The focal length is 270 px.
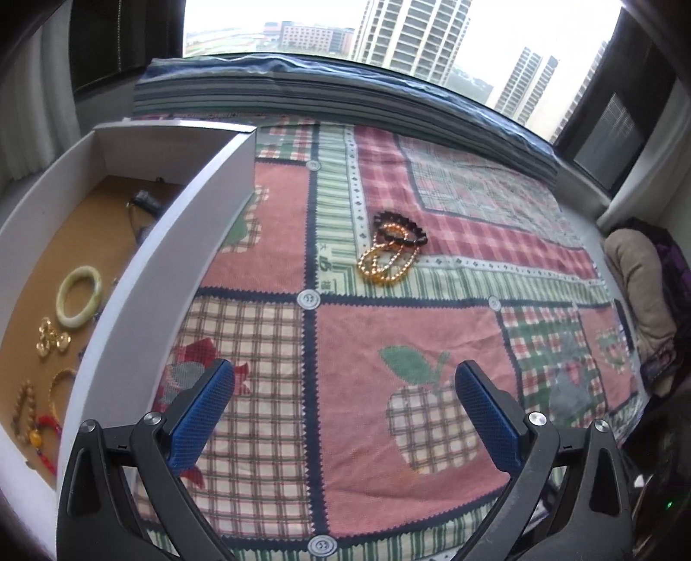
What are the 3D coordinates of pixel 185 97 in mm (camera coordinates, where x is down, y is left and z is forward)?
(-413, 345, 397)

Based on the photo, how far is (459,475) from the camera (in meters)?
0.19

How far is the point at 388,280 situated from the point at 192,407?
0.838ft

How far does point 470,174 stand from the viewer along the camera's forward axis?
51.2 centimetres

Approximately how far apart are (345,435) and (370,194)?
0.33 metres

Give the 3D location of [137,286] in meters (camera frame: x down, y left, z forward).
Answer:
(0.000, 0.137, 0.139)

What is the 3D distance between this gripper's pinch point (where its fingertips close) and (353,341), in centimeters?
12.7

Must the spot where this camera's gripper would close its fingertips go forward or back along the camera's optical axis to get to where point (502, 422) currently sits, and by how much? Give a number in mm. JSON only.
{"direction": "back", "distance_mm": 65}

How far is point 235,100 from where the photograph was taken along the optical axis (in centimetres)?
43.1

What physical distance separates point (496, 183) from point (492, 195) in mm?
72

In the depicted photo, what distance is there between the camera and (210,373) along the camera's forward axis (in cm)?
9.0

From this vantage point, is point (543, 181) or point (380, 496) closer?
point (380, 496)

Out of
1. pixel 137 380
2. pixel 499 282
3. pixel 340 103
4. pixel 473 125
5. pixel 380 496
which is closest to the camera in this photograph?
pixel 137 380

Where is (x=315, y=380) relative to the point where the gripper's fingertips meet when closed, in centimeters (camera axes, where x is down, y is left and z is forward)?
(4.9, 2.4, 9.6)

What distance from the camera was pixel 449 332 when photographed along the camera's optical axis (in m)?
0.28

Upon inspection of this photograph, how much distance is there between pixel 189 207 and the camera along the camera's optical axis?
18.5 centimetres

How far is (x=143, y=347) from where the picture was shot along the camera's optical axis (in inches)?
6.25

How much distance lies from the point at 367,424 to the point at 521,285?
32.3 centimetres

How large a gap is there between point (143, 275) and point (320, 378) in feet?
0.56

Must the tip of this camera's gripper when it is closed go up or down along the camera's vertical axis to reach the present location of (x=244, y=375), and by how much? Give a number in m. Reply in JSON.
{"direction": "down", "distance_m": 0.044}

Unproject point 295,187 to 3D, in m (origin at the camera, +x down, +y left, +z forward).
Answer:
(-0.141, 0.068, 0.359)

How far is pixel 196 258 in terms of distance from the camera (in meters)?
0.23

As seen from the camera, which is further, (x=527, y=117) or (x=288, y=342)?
(x=527, y=117)

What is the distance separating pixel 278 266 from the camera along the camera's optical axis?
283mm

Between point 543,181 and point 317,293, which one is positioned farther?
point 543,181

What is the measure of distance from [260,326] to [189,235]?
106mm

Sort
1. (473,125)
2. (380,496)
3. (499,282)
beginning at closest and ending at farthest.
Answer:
1. (380,496)
2. (499,282)
3. (473,125)
